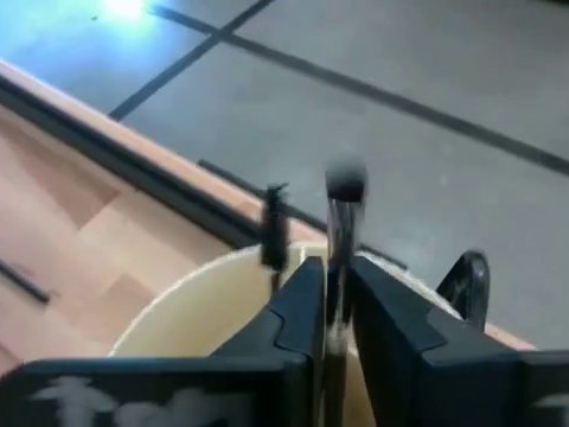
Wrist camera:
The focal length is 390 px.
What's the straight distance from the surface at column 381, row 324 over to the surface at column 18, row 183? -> It's about 33.7cm.
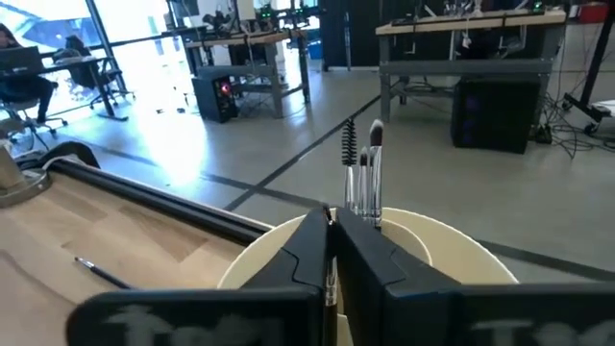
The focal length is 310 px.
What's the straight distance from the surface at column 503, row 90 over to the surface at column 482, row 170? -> It's about 56.1cm.
